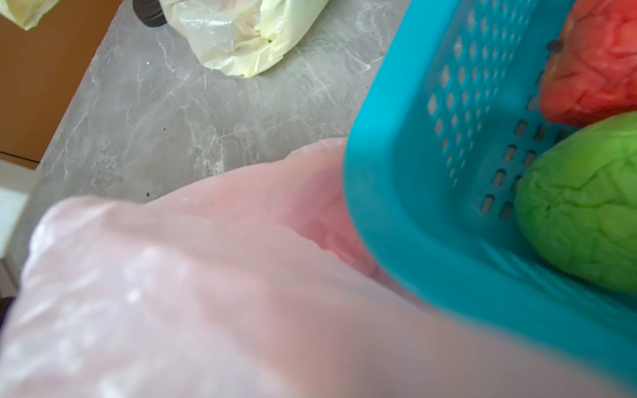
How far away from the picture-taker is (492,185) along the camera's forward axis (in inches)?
6.23

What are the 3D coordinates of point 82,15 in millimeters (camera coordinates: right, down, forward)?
(-380, -275, 373)

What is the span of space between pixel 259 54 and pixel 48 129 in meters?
0.441

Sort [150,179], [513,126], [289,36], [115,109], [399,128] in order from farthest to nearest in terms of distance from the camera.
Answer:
[115,109] → [150,179] → [289,36] → [513,126] → [399,128]

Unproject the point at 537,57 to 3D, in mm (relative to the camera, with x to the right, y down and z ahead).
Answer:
(130, -80, 164)

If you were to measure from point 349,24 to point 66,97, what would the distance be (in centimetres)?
48.4

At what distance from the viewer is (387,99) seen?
8.6cm

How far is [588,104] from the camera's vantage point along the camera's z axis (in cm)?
12.3

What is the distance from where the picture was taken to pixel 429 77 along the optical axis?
8.8 cm

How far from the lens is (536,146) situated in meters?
0.155

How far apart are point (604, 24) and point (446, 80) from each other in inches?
3.04

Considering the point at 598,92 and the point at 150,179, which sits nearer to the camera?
the point at 598,92

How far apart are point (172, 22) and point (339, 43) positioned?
14.2cm

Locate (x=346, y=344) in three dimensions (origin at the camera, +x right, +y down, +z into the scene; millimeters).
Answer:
(9, 47, 93)

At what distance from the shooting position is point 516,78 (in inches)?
6.49

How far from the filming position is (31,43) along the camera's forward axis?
342 millimetres

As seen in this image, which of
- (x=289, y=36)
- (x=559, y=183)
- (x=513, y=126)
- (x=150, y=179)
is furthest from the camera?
(x=150, y=179)

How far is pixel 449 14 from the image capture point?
8.5cm

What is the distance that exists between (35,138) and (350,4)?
522 mm

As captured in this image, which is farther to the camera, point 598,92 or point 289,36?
point 289,36

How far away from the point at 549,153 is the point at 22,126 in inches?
24.67

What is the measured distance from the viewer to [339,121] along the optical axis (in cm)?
20.3

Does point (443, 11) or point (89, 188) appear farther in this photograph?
point (89, 188)
